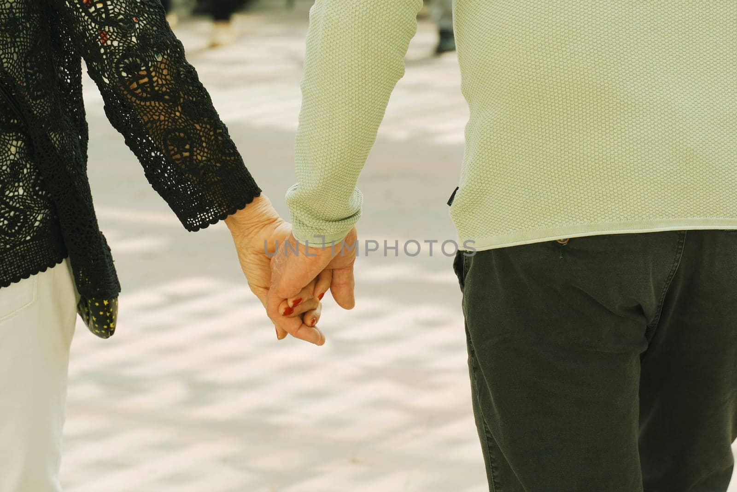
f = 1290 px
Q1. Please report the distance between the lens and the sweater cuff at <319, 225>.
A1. 1.57 m

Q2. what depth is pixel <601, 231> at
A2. 1.39 m

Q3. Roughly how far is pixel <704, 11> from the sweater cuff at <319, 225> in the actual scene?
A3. 0.51 m

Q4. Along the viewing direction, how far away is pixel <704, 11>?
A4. 1.37 m

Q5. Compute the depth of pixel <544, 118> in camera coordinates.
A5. 1.39 m

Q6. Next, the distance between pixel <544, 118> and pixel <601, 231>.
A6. 0.14 m

